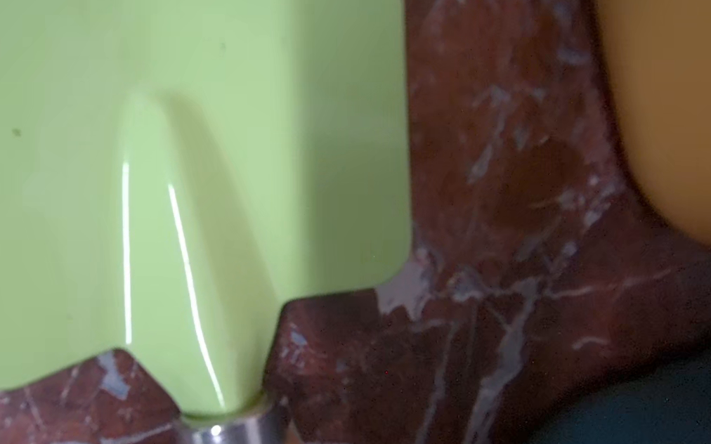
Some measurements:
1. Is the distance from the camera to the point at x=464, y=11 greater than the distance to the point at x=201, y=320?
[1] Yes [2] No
1
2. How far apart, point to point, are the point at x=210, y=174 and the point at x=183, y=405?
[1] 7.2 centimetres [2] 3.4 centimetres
2
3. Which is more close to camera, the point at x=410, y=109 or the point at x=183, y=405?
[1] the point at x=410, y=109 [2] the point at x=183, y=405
2
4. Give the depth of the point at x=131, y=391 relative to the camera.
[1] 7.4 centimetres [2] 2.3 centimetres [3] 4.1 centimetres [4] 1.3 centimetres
1
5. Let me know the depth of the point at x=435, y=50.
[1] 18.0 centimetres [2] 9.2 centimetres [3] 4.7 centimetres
2
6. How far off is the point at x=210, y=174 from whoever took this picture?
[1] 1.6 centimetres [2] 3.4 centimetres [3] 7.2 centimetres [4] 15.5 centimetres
3
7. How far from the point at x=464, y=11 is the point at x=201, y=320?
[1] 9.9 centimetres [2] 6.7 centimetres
2
